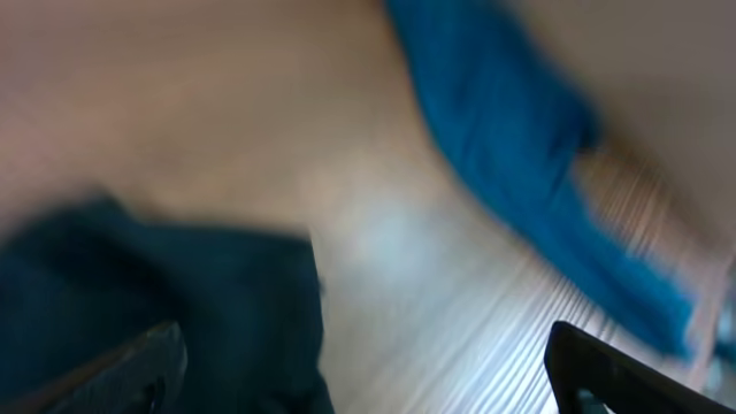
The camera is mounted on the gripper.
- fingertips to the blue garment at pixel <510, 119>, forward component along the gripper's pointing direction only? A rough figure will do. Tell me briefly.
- About 41 cm.
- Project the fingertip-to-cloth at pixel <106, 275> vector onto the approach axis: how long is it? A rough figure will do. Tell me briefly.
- About 14 cm, forward only.
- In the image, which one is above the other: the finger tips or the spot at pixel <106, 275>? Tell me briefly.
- In the image, the spot at pixel <106, 275> is above the finger tips.
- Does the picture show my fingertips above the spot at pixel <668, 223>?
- No.
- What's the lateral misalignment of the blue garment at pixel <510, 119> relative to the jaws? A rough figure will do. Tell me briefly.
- Best guess: 18 cm right.
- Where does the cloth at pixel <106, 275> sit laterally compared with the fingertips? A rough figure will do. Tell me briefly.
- Probably 18 cm left.
